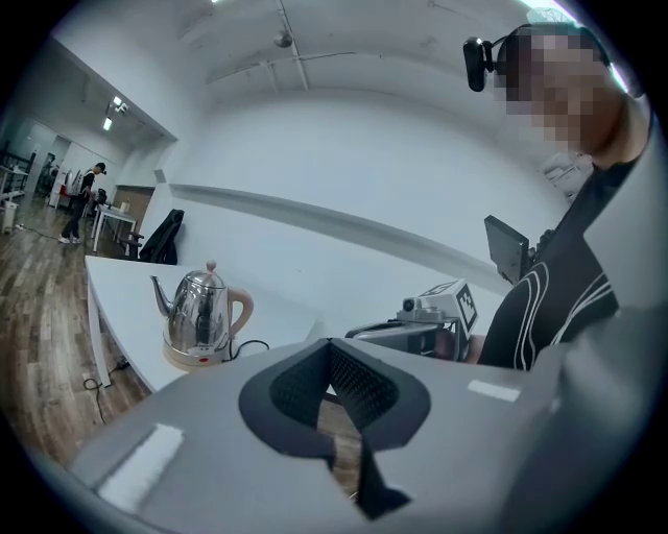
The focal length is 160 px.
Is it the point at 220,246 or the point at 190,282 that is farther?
the point at 220,246

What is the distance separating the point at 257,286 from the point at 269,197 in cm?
70.5

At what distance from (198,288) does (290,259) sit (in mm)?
922

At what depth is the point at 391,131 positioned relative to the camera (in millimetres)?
1026

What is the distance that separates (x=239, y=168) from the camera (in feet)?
3.827

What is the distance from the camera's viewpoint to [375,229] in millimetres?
1085

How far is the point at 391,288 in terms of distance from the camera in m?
1.057

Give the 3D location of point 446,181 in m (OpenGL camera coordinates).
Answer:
(0.852, 0.621, -0.941)

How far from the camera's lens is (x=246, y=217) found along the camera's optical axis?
49.68 inches

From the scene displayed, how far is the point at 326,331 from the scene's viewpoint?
1.086 m

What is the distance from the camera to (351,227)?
3.725ft

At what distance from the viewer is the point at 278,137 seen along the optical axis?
1.150 meters

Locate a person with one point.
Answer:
(80, 203)

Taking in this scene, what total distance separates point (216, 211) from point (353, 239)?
4.475 feet

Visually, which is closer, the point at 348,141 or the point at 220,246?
the point at 348,141

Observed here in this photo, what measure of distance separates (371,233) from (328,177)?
507mm

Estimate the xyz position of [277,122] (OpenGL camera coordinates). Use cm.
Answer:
(-53.2, 139.4, -117.5)

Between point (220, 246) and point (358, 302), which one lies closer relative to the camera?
point (358, 302)
